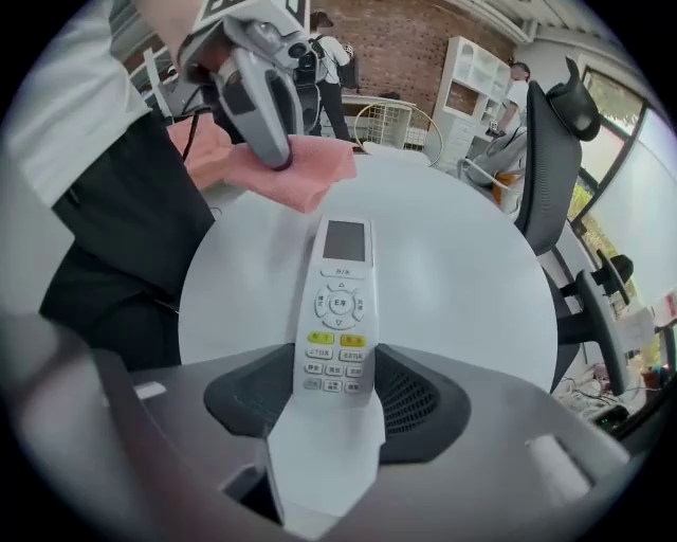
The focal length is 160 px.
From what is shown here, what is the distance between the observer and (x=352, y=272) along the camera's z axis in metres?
0.124

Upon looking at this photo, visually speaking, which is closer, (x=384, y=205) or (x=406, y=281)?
(x=406, y=281)

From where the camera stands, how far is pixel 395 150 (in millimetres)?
873

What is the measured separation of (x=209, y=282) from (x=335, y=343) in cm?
15.2

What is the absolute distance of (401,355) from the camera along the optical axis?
0.083 metres

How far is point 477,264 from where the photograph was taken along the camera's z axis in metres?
0.158

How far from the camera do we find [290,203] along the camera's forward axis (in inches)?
4.57

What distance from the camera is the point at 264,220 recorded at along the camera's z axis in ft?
0.653

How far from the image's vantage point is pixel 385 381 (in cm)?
8.8

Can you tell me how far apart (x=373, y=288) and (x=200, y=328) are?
0.555 ft

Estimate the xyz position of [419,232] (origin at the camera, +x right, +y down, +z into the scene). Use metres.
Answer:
(0.105, -0.042, 0.185)

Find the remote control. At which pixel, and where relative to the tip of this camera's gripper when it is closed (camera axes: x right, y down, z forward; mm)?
[336, 308], offset (7, -21, 7)

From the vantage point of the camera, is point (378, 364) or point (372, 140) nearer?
point (378, 364)

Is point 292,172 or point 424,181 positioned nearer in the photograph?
point 292,172

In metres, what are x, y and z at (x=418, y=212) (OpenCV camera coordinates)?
(0.116, -0.076, 0.205)

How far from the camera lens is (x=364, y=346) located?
104 mm

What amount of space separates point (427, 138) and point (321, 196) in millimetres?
3227

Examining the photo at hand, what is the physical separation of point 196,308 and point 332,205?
20.9 centimetres
